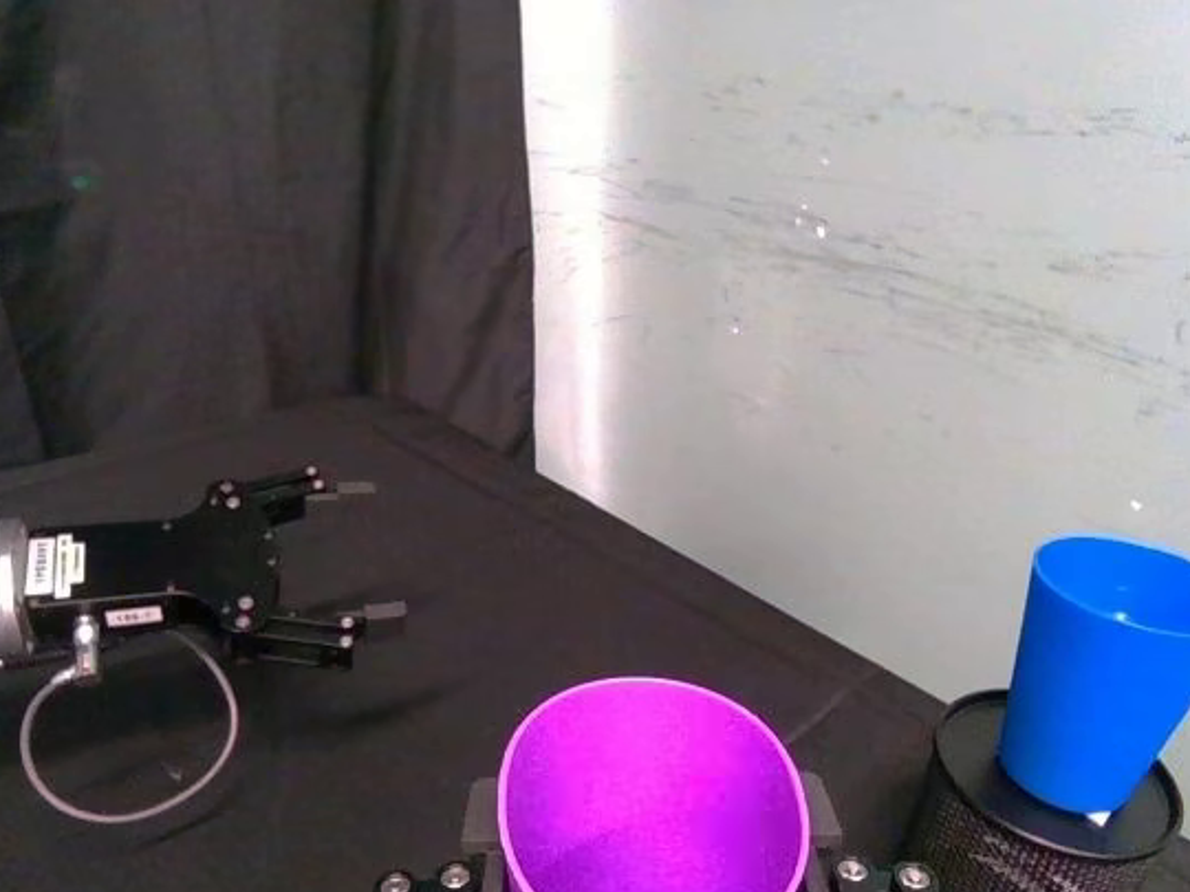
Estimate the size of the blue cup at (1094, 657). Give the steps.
Actual span ≈ 9.5 cm
Edge pixels: (1013, 779), (1166, 552)
Apparent span = √((1166 - 1013)² + (779 - 552)²) = 274 px
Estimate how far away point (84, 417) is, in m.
0.745
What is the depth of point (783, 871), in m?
0.150
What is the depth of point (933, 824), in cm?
32.4
